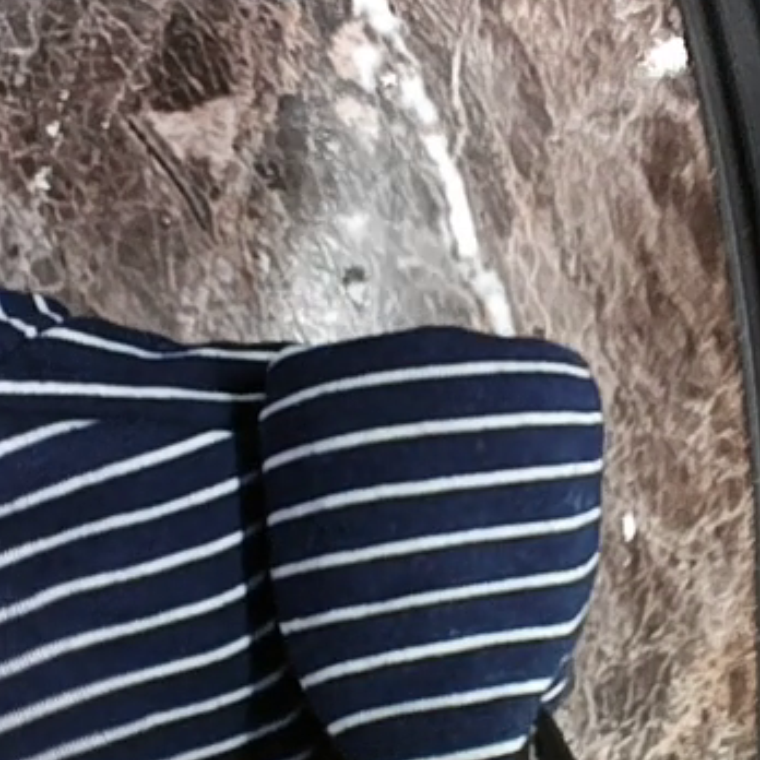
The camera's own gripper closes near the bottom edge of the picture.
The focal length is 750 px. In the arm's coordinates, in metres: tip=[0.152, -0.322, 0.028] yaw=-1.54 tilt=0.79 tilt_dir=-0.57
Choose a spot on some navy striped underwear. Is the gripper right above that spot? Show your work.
Navy striped underwear: pixel (84, 571)
Spot straight below the gripper: (441, 743)
Error right in the image ~ -0.045 m
Error up in the image ~ 0.024 m
Image right, in the arm's axes = (cos(yaw), sin(yaw)) = (cos(-1.54), sin(-1.54)) = (0.031, -1.000)
Image up, in the arm's axes = (-sin(yaw), cos(yaw)) = (1.000, 0.031)
Move = error right * image right + error up * image up = -0.045 * (0.031, -1.000) + 0.024 * (1.000, 0.031) = (0.023, 0.046) m
New position = tip + move = (0.152, -0.322) + (0.023, 0.046) = (0.175, -0.276) m
Length of the move = sqrt(0.023**2 + 0.046**2) = 0.051 m
Lined up (within 0.02 m)? 0.051 >= 0.02, so no
